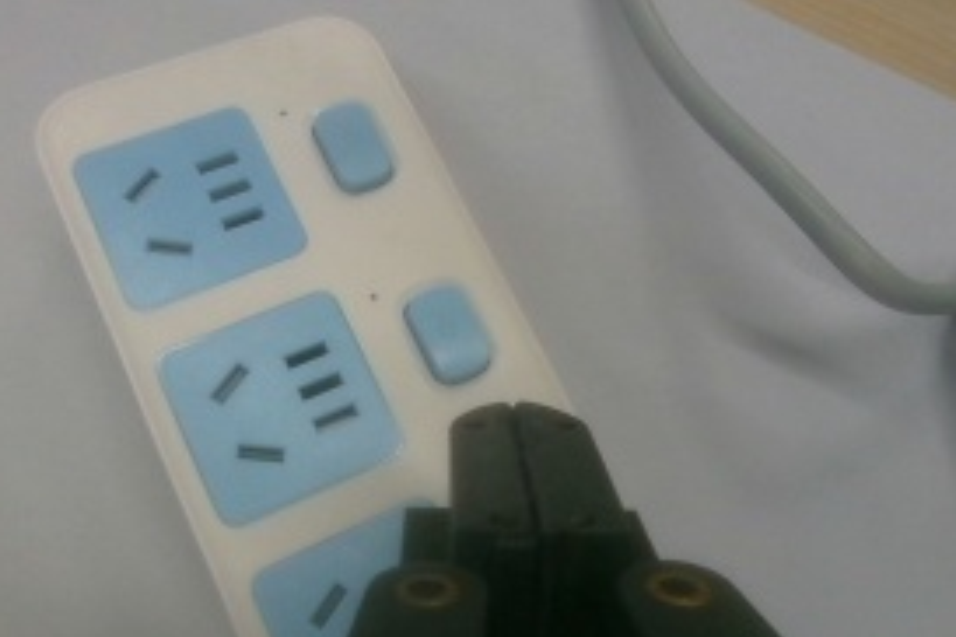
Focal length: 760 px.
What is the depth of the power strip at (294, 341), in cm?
13.7
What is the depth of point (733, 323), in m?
0.182
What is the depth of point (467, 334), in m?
0.140
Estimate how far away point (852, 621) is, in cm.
16.8
